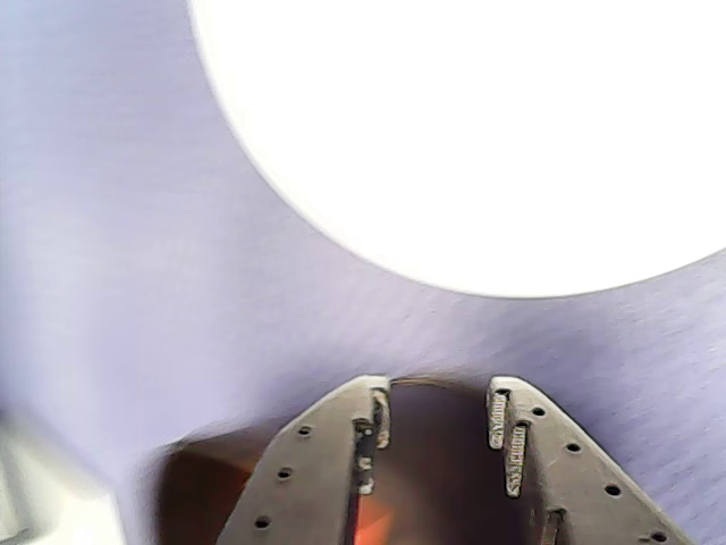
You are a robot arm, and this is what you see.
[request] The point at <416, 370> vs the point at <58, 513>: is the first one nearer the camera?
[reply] yes
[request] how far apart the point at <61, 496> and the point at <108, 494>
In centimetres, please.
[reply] 6.1 cm
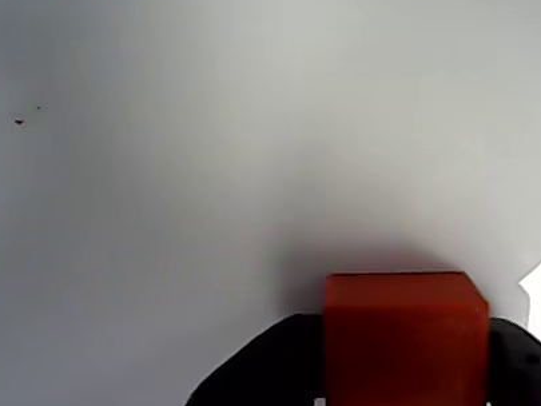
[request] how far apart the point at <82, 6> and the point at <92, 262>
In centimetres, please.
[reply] 4.3 cm
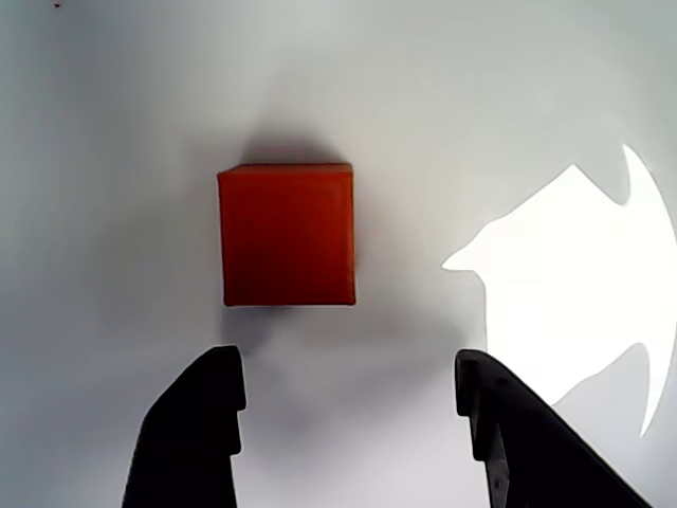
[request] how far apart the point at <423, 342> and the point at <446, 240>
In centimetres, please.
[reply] 2.2 cm
